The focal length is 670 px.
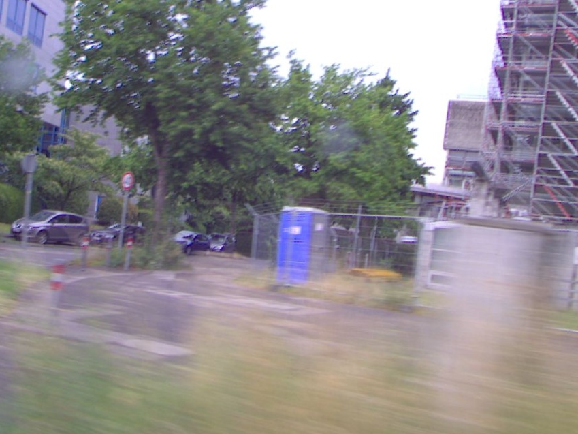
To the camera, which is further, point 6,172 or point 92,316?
point 6,172

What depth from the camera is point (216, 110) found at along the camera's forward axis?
19.4m

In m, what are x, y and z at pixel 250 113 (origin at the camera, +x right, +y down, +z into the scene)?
(-1.31, -3.21, 21.78)

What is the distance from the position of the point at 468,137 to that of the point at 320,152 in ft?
123

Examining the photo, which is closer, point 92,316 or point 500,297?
point 500,297

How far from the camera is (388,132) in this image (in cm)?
3290

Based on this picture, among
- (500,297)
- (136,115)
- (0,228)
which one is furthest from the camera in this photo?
(0,228)

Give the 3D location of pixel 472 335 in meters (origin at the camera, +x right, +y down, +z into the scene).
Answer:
(0.76, 0.48, 2.88)

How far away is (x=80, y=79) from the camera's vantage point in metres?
21.1

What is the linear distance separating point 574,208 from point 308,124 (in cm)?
2665

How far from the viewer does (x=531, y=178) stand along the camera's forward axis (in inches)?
2101

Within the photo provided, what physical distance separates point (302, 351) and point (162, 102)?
43.8 ft

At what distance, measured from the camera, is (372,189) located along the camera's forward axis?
32.8m

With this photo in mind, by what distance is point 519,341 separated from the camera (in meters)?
2.63

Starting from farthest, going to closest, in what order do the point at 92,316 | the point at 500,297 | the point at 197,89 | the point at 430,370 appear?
the point at 197,89 → the point at 92,316 → the point at 430,370 → the point at 500,297

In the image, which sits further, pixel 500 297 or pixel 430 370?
pixel 430 370

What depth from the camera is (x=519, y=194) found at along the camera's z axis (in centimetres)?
5399

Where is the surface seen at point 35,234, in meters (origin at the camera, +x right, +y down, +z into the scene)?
(-11.72, 0.75, 29.97)

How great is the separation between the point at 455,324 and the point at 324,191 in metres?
31.9

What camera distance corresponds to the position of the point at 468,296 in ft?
9.89

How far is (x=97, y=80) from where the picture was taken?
21253 millimetres

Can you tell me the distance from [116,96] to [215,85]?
3210 mm

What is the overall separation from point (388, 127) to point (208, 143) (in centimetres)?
1350
